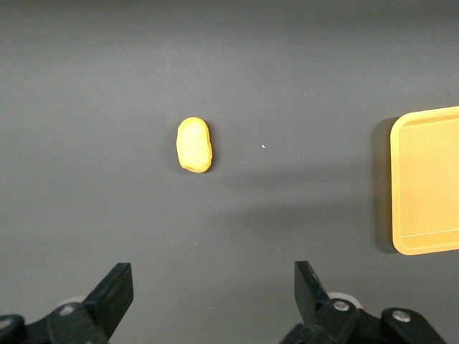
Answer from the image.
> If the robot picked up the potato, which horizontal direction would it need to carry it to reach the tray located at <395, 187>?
right
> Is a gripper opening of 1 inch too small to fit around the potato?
yep
